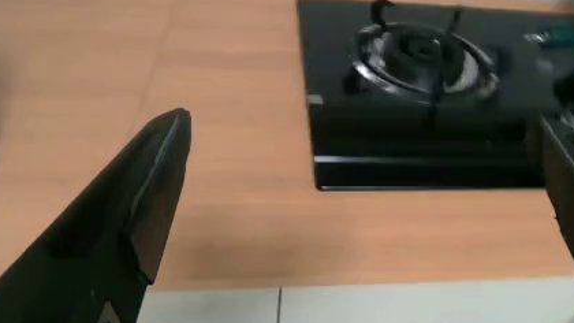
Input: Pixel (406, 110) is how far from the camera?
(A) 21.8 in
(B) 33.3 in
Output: (A) 21.8 in
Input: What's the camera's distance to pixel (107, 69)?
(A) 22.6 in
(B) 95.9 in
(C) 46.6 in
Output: (A) 22.6 in
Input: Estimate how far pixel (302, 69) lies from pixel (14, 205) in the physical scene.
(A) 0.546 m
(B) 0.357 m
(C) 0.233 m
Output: (B) 0.357 m
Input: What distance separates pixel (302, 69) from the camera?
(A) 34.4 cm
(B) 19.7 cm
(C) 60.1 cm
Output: (C) 60.1 cm
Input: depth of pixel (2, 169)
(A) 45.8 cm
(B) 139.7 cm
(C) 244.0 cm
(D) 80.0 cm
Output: (A) 45.8 cm
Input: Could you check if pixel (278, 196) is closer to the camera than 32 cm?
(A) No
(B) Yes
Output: (A) No
